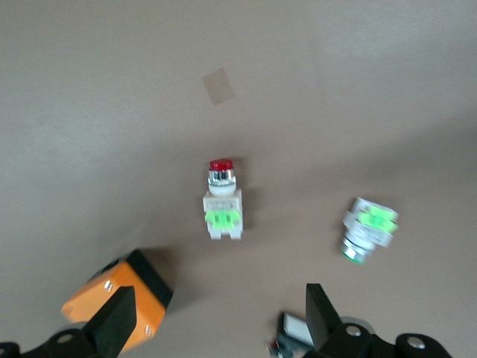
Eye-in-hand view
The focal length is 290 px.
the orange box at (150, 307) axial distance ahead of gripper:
13.7 centimetres
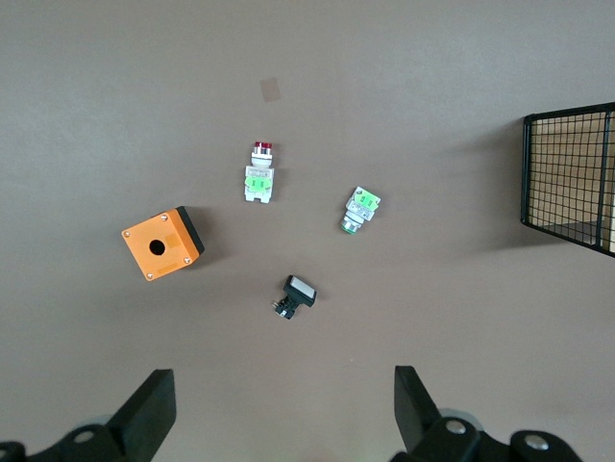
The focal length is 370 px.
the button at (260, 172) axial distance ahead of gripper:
35.7 centimetres
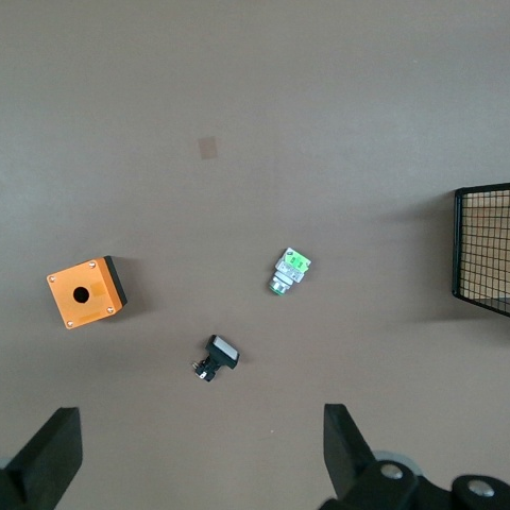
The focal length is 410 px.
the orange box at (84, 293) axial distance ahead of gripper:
38.0 centimetres
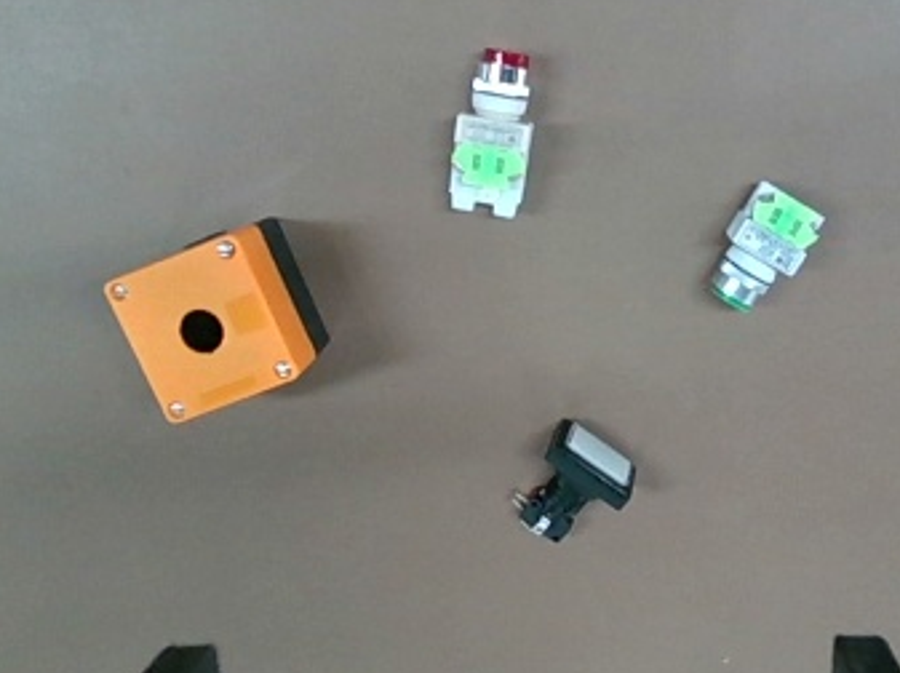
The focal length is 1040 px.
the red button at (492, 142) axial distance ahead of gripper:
36.0 centimetres
